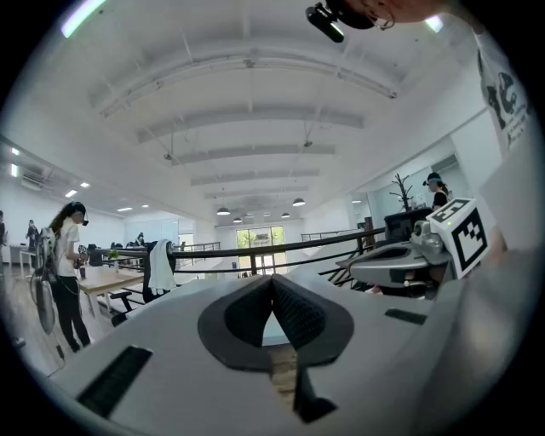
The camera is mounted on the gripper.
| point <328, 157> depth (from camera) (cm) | 442 |
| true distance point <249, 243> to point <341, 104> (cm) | 661 |
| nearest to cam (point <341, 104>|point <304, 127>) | point <341, 104> |
